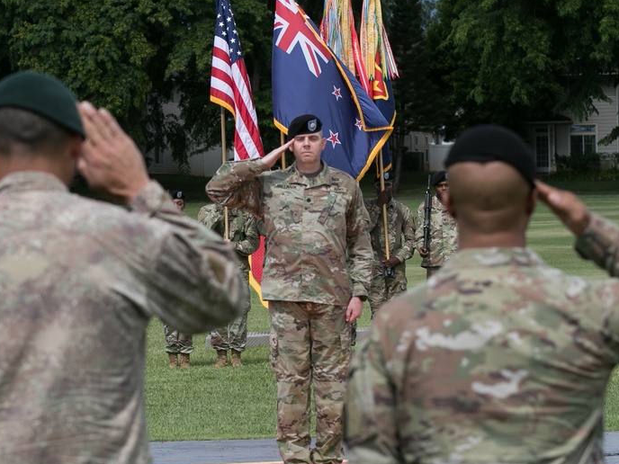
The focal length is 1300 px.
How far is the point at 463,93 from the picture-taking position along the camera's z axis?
7851cm

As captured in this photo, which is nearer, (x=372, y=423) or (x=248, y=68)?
(x=372, y=423)

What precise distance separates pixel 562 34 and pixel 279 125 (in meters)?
51.7

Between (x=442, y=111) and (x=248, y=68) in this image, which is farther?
(x=442, y=111)

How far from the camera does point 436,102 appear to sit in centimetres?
7762

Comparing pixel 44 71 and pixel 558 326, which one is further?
pixel 44 71

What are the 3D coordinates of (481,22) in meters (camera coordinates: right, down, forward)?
(8.23, -9.99, 62.45)

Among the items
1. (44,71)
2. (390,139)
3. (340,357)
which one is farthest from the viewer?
(390,139)

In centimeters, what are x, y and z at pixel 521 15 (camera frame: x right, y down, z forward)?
(989, -1010, 6103)

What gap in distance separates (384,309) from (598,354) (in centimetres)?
55

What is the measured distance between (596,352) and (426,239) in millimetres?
12834

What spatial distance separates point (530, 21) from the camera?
6122cm

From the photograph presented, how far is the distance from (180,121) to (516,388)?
7299 centimetres

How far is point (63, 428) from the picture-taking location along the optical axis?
3.07 metres

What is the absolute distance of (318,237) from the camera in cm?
854

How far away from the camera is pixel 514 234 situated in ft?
11.1

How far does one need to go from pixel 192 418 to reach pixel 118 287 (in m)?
8.90

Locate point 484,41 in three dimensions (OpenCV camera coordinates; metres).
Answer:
(8.23, -8.95, 61.47)

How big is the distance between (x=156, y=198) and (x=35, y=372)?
1.92ft

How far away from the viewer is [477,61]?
66.8 metres

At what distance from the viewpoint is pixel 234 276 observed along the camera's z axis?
333 cm

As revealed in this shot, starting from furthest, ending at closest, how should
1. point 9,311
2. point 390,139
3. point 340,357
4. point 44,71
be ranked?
1. point 390,139
2. point 44,71
3. point 340,357
4. point 9,311

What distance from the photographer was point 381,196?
45.0 feet
